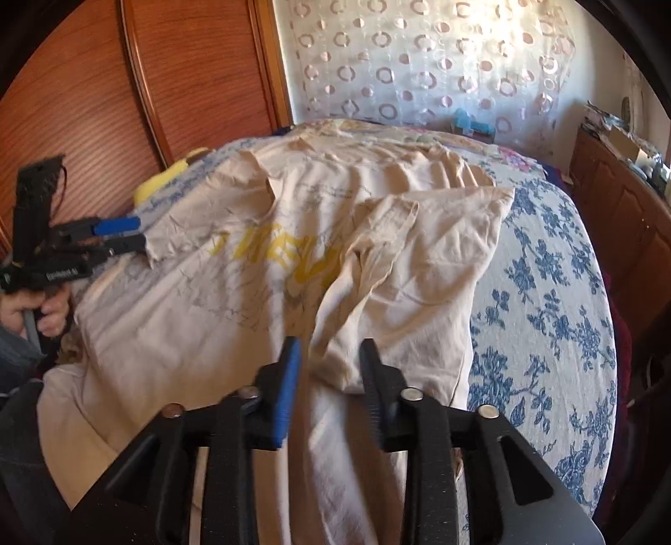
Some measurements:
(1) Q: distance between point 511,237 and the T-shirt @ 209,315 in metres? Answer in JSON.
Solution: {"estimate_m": 0.278}
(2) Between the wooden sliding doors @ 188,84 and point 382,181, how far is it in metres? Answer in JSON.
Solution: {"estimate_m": 1.009}
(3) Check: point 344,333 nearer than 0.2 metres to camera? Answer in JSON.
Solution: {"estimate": true}
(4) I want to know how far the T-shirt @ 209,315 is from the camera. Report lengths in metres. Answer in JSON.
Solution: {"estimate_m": 0.184}
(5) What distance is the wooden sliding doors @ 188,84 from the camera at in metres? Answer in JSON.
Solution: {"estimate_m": 0.705}
